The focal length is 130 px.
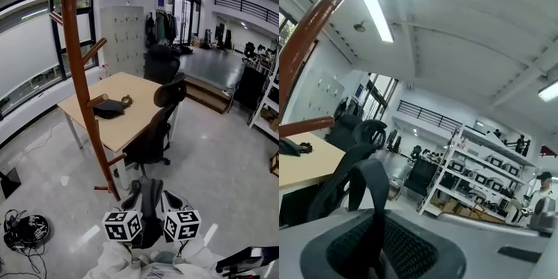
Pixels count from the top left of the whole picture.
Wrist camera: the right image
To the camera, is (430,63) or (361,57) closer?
(430,63)

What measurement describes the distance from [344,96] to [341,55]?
1166 millimetres

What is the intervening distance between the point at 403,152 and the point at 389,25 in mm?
3503

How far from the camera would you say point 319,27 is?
0.112 meters

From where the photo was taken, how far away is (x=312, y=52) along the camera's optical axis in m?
2.042

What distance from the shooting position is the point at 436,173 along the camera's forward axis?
8.827ft

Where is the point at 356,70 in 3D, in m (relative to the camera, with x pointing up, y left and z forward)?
(2.123, 1.726, 3.451)

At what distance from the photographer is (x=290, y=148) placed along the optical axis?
52.9 cm

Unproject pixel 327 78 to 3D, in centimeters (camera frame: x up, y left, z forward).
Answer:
(128.3, 173.4, 212.0)

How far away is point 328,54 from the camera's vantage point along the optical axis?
2313mm

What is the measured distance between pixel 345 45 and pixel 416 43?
1.856 metres

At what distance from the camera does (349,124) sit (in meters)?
1.501

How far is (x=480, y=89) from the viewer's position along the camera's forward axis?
2.912m

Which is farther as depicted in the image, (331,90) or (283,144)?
(331,90)

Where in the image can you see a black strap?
(378, 189)

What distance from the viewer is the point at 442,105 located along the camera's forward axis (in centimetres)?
436.3

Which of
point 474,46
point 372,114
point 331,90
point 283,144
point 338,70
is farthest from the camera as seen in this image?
point 372,114

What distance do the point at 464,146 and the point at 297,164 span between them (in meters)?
2.459
